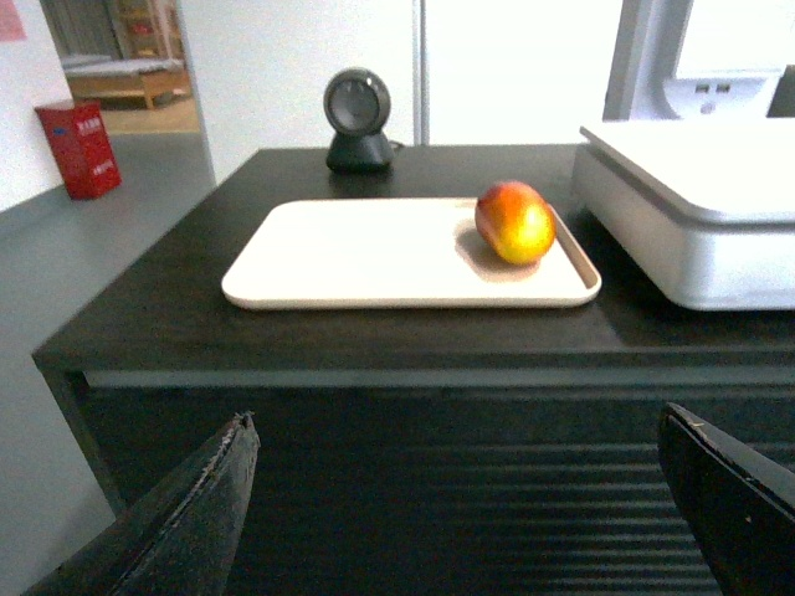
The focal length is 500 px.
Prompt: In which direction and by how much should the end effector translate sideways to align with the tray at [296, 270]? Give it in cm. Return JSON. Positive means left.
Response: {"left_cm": 10.9}

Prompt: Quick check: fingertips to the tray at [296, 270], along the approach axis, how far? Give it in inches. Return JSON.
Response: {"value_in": 13.1}

